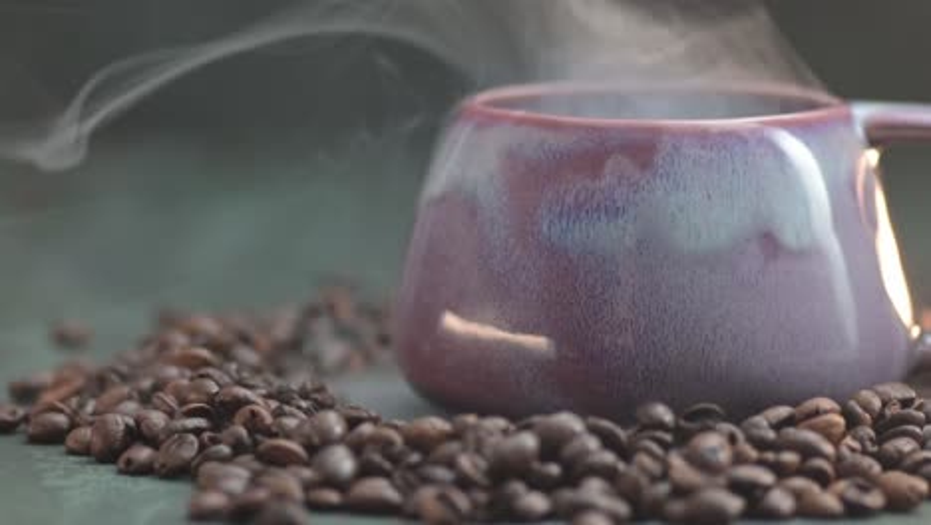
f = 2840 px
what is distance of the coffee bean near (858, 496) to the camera 532 millimeters
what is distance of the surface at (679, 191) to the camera 562 millimeters
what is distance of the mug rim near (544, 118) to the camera 573 millimeters
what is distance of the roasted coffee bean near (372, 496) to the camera 529 millimeters
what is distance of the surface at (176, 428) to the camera 565 millimeters
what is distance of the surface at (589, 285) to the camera 562 millimeters
